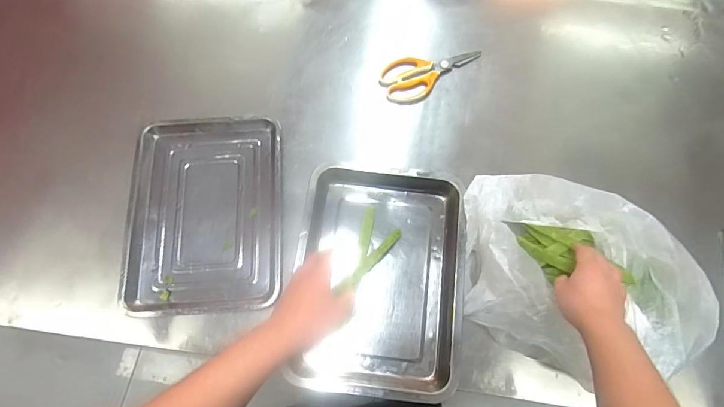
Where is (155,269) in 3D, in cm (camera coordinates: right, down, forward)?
(-34.3, 11.0, 69.9)

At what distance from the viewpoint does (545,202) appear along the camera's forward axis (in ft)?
1.957

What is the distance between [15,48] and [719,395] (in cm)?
138.2

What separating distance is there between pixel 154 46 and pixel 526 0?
774mm

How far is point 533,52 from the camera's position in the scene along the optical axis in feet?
2.668

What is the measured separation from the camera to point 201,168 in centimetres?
74.5

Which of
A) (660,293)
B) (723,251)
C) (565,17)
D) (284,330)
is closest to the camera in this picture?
(284,330)

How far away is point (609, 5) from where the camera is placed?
840 millimetres

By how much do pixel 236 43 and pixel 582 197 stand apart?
706 mm

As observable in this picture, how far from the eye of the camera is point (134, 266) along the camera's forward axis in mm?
690

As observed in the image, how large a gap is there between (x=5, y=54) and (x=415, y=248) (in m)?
0.865

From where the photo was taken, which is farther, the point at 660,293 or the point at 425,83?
the point at 425,83

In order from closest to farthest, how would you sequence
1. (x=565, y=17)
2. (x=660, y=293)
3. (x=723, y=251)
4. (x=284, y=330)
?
(x=284, y=330) < (x=660, y=293) < (x=723, y=251) < (x=565, y=17)

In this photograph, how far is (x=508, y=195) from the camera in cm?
61.3

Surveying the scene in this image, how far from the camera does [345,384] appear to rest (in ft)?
2.038

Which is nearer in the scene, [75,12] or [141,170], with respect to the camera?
[141,170]

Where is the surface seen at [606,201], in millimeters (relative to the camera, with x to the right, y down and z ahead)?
(392, -3, 643)

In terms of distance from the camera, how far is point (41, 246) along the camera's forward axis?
2.392ft

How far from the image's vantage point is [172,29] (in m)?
0.828

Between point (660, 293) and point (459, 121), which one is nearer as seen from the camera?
point (660, 293)

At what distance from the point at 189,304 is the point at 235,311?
8.0 centimetres

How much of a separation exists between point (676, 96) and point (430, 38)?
479 millimetres

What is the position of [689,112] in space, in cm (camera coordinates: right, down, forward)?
(60.6, -16.8, 73.4)
